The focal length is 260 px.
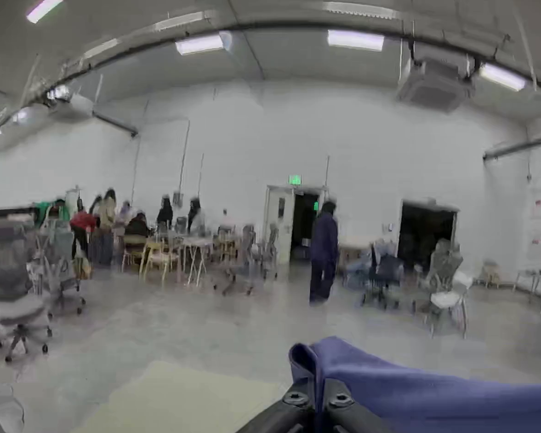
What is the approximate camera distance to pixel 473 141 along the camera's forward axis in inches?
220.10

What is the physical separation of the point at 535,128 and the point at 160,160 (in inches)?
429.95

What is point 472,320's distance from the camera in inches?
115.41

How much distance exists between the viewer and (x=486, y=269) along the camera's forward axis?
5.264 metres

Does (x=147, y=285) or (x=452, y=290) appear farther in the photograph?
(x=147, y=285)

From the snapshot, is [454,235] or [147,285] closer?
[147,285]

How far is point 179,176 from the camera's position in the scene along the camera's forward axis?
7.328 m

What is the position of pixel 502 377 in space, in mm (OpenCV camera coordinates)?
(2073, 1397, 1385)

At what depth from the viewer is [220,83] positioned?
7182 millimetres

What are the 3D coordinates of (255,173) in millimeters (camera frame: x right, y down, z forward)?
(-413, -1121, 6877)

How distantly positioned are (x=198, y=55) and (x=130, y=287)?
5524 mm

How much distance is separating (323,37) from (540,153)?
646.5 cm

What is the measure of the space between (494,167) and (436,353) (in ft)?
20.680

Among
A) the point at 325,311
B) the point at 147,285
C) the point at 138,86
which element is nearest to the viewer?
the point at 325,311

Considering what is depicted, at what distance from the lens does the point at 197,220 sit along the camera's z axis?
20.764ft

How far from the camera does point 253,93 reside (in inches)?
257.96

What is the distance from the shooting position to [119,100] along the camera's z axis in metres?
7.824

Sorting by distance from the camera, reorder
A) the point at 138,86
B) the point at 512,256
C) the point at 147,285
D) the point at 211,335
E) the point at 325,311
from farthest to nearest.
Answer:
the point at 138,86 → the point at 512,256 → the point at 147,285 → the point at 325,311 → the point at 211,335

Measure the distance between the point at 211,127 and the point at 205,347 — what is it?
6269mm

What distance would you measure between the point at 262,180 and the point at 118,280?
414.3 centimetres

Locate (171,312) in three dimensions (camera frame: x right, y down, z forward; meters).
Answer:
(-1.290, 1.138, 3.030)

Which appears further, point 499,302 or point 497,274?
point 497,274

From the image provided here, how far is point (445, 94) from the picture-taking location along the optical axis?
291.7cm
